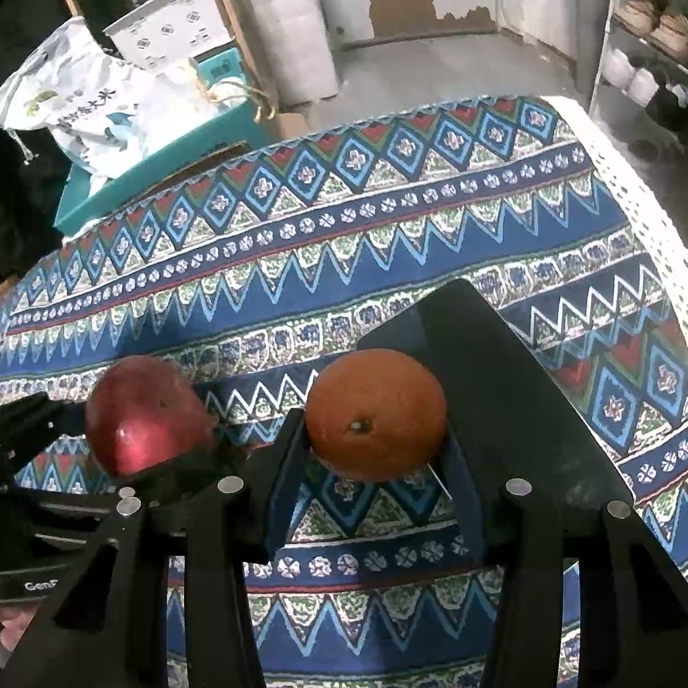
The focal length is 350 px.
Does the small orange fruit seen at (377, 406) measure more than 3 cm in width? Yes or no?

yes

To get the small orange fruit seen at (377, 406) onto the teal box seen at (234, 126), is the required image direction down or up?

up

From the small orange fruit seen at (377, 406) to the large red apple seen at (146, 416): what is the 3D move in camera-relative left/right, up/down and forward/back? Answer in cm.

10.9 cm to the left, 2.0 cm down, 4.5 cm forward

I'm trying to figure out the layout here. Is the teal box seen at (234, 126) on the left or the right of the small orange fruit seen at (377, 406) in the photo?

left

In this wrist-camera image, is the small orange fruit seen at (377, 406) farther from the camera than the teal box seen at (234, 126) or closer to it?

closer

